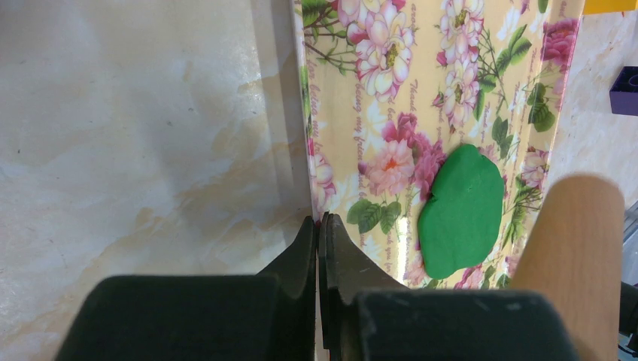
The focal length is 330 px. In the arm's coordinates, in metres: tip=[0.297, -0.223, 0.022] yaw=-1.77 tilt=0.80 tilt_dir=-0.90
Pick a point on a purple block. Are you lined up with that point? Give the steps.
Purple block: pixel (623, 93)
Spot straight below the gripper: (316, 218)
Error right in the image ≈ 0.351 m
Error up in the image ≈ 0.054 m
Image right, in the arm's axes = (cos(yaw), sin(yaw)) = (cos(-1.77), sin(-1.77)) = (-0.198, -0.980)
Image up, in the arm's axes = (-sin(yaw), cos(yaw)) = (0.980, -0.198)
Move = error right · image right + error up · image up = 0.351 · (-0.198, -0.980) + 0.054 · (0.980, -0.198) = (-0.017, -0.355) m
Target = tip + move = (0.297, -0.223) + (-0.017, -0.355) = (0.280, -0.578) m
Distance to move = √((-0.017)² + (-0.355)²) = 0.355 m
Lined up (within 0.02 m)? 0.355 ≥ 0.02, so no
